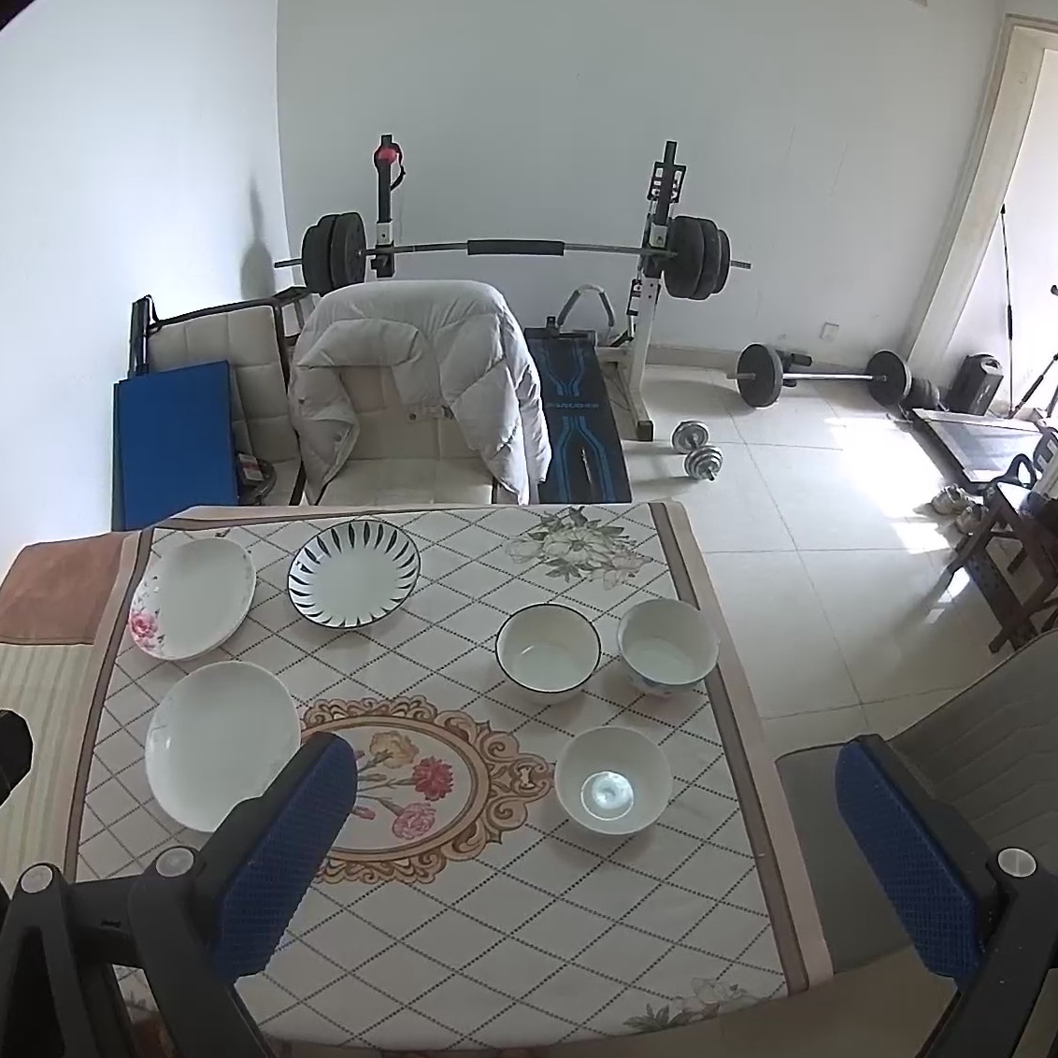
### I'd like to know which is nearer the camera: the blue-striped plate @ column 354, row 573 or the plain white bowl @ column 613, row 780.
plain white bowl

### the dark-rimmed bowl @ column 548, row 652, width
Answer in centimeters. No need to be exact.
12

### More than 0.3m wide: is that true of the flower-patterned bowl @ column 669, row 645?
no

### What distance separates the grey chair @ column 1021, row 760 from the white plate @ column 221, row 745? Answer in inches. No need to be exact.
45

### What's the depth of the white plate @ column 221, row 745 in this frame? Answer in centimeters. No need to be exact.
55

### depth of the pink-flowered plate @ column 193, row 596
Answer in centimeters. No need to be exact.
67

